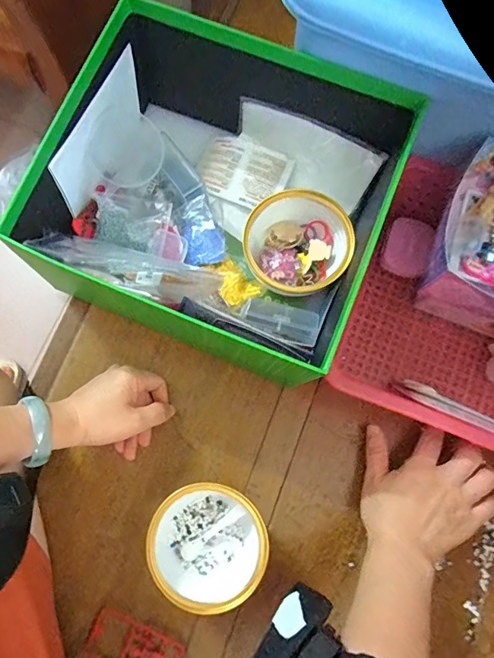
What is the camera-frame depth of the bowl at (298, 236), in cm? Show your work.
Opposite edges: (241, 243), (355, 243)
Real size parallel to the image plane ≈ 10.7 cm
Size in the image = 355 - 241 = 114 px
Focal length ≈ 430 px
Depth = focal length × real size / size in the image = 430 × 10.7 / 114 = 40.4 cm
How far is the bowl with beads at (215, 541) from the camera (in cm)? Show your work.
Opposite edges: (207, 482), (207, 616)
Real size parallel to the image plane ≈ 12.0 cm
Size in the image = 616 - 482 = 134 px
Depth = focal length × real size / size in the image = 430 × 12.0 / 134 = 38.5 cm
